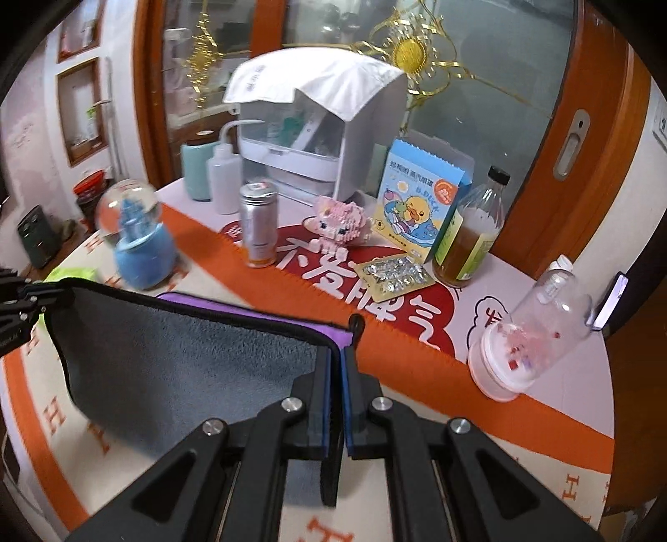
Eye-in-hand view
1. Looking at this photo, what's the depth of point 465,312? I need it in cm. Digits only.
35.8
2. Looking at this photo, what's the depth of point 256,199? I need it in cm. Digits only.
28.8
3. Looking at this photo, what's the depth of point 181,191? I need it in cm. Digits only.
48.3
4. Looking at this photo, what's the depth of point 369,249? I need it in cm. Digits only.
42.1
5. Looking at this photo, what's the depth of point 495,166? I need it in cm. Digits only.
26.1
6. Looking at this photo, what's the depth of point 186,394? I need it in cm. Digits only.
14.7
